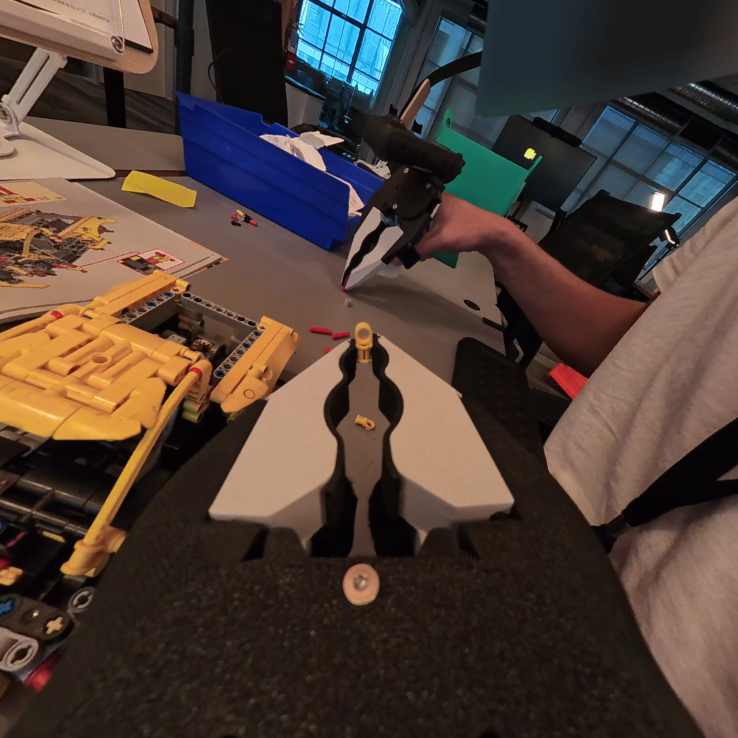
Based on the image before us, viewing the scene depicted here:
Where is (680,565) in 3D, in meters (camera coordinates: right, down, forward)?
(0.187, 0.118, 0.186)

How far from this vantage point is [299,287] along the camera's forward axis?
14.85 inches

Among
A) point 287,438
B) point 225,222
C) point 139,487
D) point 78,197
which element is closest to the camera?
point 287,438

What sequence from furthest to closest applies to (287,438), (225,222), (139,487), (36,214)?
(225,222) → (36,214) → (139,487) → (287,438)

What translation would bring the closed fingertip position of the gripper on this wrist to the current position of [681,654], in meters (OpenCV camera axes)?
(0.168, 0.168, 0.014)

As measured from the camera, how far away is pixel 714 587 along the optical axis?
168 millimetres

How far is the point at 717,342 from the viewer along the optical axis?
0.217 meters

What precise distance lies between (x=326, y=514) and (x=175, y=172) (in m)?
0.622

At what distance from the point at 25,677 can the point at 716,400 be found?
0.363 metres

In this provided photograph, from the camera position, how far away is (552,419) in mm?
401

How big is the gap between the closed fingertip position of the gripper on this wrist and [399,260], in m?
0.272

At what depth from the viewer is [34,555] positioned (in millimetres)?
119

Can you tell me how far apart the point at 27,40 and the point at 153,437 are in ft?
1.325

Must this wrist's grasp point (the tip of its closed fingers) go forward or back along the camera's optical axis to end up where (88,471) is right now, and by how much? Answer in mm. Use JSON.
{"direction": "back", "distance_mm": 31}

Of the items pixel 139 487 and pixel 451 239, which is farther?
pixel 451 239

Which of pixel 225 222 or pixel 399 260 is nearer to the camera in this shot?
pixel 399 260

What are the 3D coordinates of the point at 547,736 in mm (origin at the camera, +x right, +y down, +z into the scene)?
(21, 44, 37)

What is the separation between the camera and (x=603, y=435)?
0.280m

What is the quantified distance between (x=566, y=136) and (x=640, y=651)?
6.652m

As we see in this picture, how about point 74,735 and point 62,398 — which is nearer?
point 74,735

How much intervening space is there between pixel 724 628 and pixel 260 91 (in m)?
1.693

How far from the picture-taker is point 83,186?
352mm

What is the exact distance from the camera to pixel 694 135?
4.667 meters

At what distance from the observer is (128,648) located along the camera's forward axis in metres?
0.043

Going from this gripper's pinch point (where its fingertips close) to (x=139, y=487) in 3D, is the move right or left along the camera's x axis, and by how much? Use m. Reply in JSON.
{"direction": "left", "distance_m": 0.111}

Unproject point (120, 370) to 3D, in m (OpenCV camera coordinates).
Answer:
(-0.105, 0.001, 0.131)

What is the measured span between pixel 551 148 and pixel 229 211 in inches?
243.79
